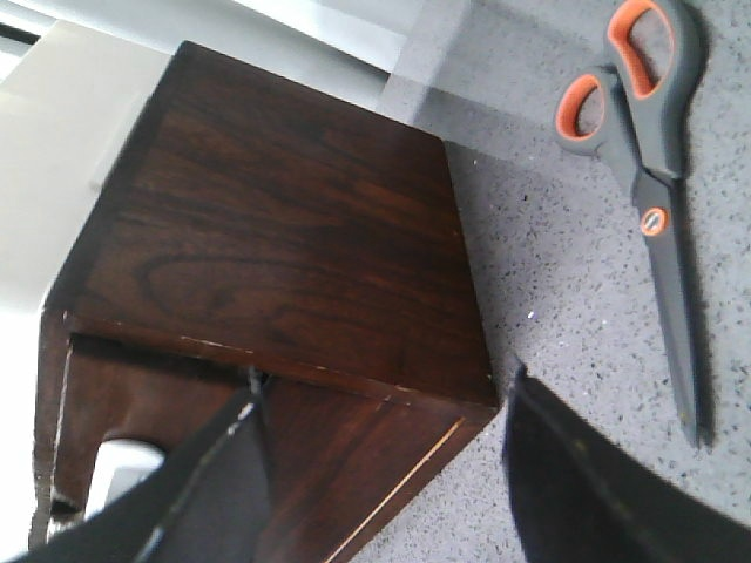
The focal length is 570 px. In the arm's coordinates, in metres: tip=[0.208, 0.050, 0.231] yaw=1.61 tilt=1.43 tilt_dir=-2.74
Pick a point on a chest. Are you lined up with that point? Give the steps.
Chest: pixel (283, 235)
Where the gripper would land, going straight down: right of the image
Error right in the image: about -0.099 m
Error up in the image: about 0.171 m
Image right, in the arm's axes = (cos(yaw), sin(yaw)) = (cos(1.61), sin(1.61)) = (-0.039, 0.999)
Image up, in the arm's axes = (-sin(yaw), cos(yaw)) = (-0.999, -0.039)
Move = error right * image right + error up * image up = -0.099 * (-0.039, 0.999) + 0.171 * (-0.999, -0.039) = (-0.167, -0.106) m
New position = tip + move = (0.208, 0.050) + (-0.167, -0.106) = (0.041, -0.056) m
Length of the move = sqrt((-0.167)^2 + (-0.106)^2) = 0.198 m
Lined up (within 0.02 m)? 0.198 >= 0.02, so no
